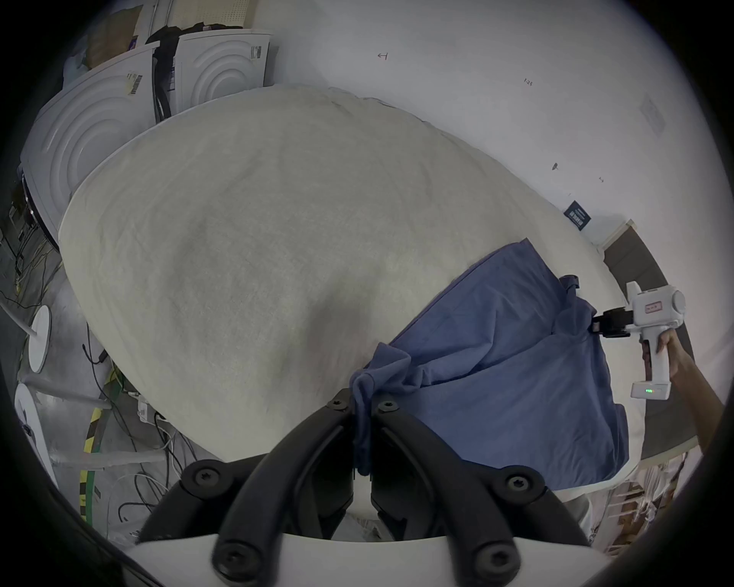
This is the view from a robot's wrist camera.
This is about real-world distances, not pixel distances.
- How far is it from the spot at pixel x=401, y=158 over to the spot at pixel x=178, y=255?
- approx 40.7 cm
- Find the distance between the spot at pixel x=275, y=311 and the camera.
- Maybe 16.8 cm.
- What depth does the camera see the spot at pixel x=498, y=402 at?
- Looks like 17.3 cm.
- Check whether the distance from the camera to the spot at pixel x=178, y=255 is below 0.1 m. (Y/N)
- N
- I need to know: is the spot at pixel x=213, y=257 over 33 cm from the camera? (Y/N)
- N
